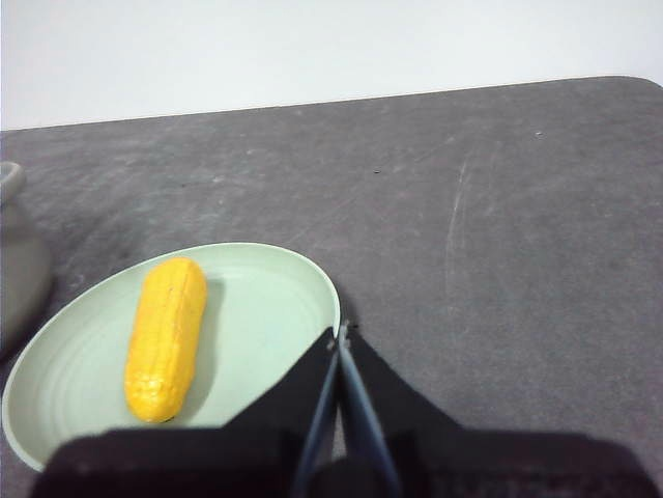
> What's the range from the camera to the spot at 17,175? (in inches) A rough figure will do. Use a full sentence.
The estimated depth of the spot at 17,175 from the camera is 11 in.
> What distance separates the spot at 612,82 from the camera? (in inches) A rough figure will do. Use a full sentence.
The depth of the spot at 612,82 is 27 in.
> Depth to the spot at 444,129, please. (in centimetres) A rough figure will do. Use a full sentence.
The camera sees the spot at 444,129 at a depth of 60 cm.
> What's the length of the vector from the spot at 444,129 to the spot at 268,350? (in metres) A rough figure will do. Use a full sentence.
As the crow flies, the spot at 444,129 to the spot at 268,350 is 0.41 m.
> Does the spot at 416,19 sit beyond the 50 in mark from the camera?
no
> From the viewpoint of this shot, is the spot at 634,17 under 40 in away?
yes
